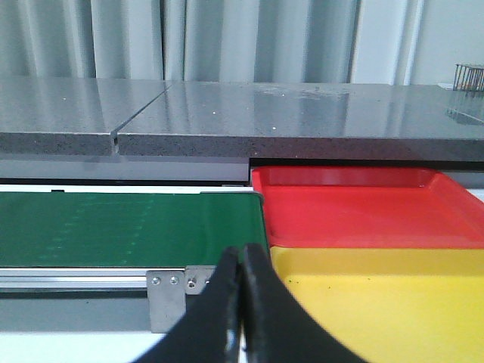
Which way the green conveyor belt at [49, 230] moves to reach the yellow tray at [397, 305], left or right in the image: right.
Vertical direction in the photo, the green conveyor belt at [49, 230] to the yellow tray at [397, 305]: down.
